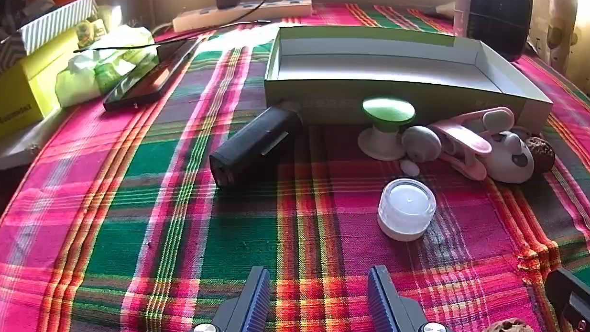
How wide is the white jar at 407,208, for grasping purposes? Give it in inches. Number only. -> 1.0
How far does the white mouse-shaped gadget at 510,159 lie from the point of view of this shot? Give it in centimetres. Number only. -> 16.0
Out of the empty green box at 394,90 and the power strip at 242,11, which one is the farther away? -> power strip
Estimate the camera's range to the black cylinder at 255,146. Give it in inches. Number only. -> 6.0
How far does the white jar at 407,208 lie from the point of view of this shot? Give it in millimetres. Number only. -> 132
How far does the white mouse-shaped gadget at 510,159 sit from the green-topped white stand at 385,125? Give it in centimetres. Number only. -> 8.6
